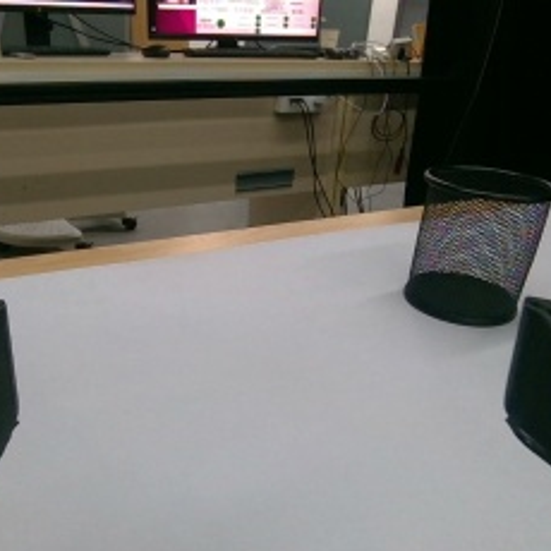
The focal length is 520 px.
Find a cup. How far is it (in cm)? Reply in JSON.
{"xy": [487, 202], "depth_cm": 34.0}
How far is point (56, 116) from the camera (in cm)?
137.3
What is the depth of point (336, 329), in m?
0.370
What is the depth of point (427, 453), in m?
0.259
